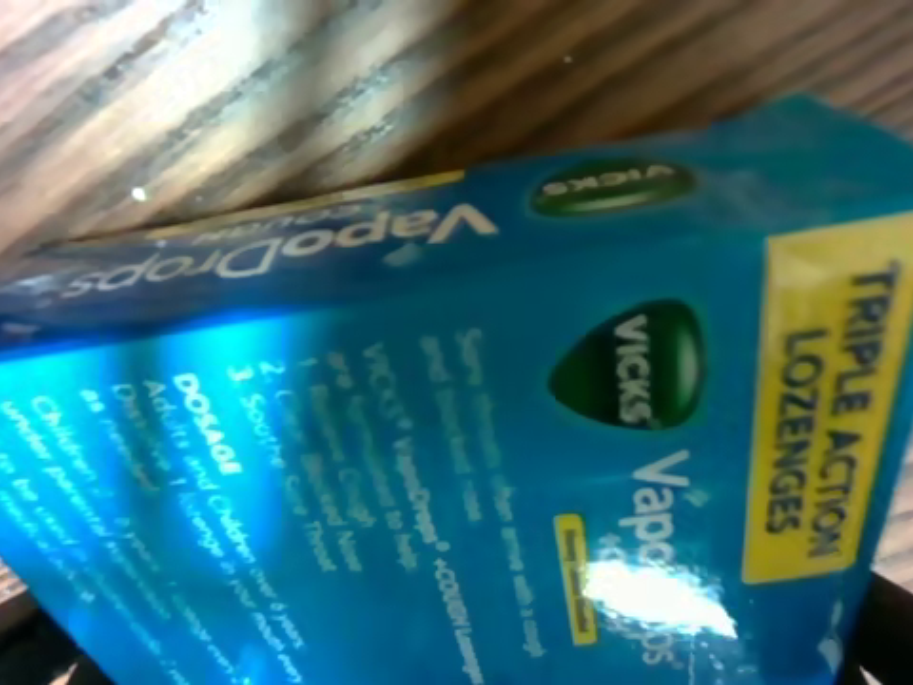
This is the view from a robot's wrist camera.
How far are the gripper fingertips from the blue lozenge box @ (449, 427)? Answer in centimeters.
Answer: I estimate 5.4 centimeters.
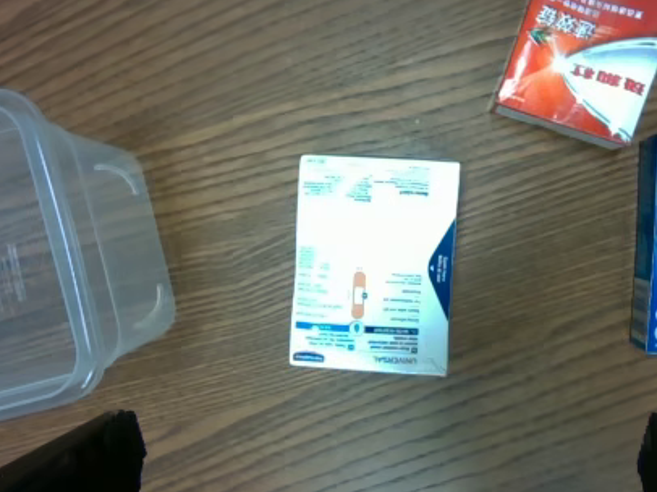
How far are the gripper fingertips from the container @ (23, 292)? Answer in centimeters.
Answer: I estimate 31.5 centimeters.
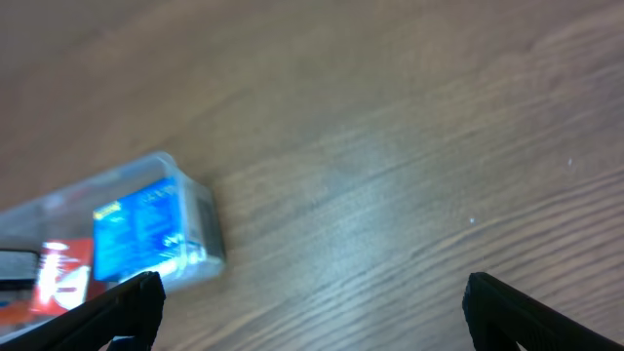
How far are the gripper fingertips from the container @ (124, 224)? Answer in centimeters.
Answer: I estimate 31.6 centimeters.
